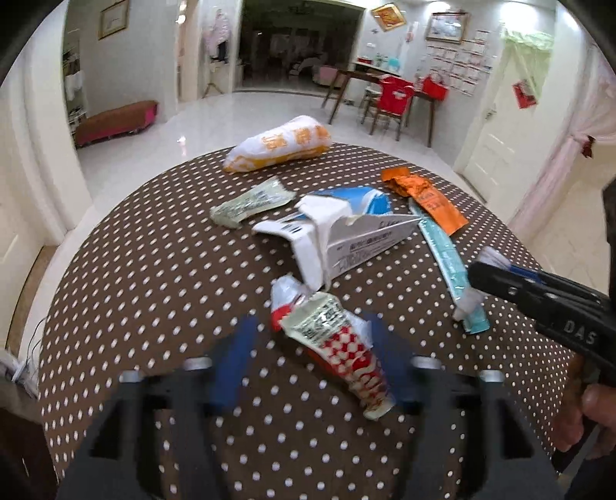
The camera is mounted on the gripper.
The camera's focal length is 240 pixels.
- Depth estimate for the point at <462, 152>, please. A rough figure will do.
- The range from the camera to the point at <462, 152> is 2222 millimeters.
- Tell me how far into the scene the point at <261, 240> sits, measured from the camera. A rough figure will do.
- From the lens, the point at <261, 240> is about 183 millimeters away.
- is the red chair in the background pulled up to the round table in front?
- no, the red chair is over by a different table at the back of the room.
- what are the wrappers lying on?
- they're on a round table with a brown, white-dotted cover.
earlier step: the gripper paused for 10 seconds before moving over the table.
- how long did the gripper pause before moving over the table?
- 10 seconds
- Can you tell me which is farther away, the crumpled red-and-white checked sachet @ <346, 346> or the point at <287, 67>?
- Comparing the crumpled red-and-white checked sachet @ <346, 346> with the point at <287, 67>, the object at greater depth is the point at <287, 67>.
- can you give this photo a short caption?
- crumpled wrappers on a polka-dot table
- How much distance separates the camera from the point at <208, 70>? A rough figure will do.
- The point at <208, 70> has a depth from the camera of 2888 millimeters.
